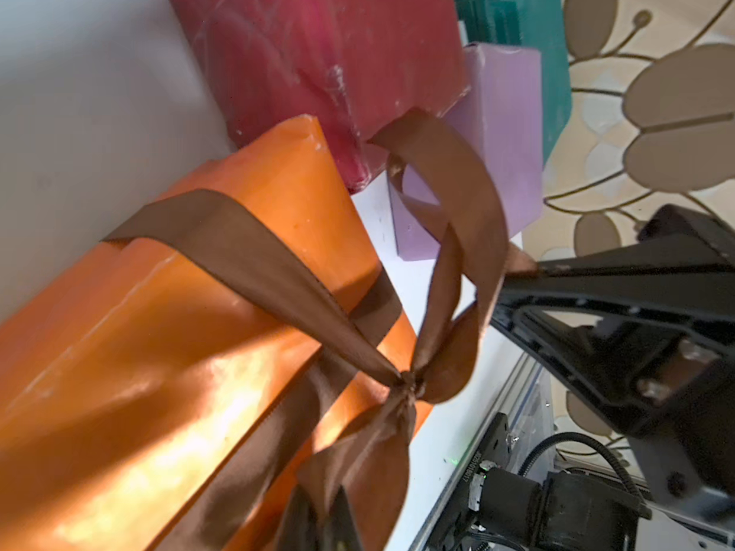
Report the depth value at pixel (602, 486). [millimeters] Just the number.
406
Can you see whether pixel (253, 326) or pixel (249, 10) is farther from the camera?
pixel (249, 10)
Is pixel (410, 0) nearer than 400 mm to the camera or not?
Yes
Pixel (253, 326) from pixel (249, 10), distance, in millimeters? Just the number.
119
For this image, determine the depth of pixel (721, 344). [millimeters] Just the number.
150
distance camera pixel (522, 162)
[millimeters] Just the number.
332
